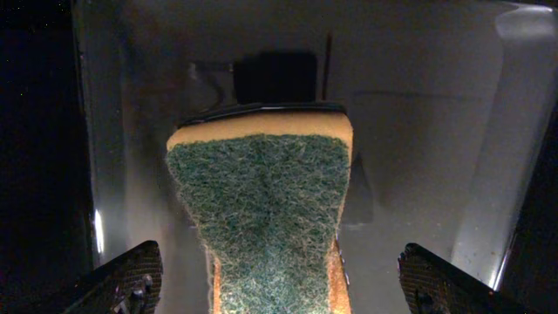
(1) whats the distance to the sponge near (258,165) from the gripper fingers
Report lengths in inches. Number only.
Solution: 1.5
